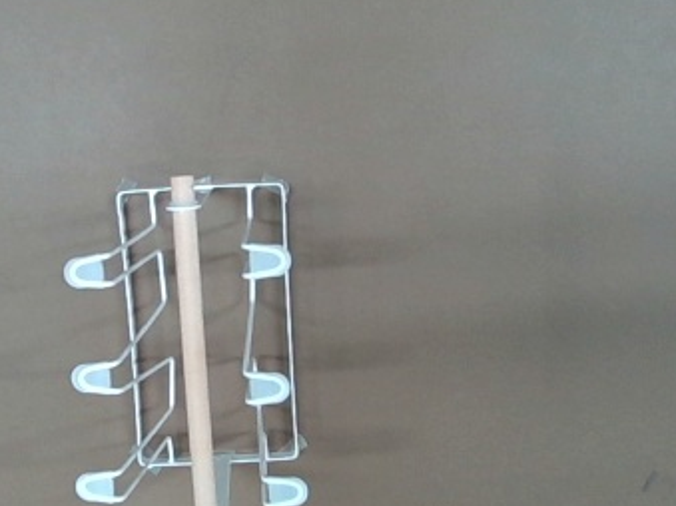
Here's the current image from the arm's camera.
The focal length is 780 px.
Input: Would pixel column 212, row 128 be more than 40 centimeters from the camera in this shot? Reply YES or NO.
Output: YES
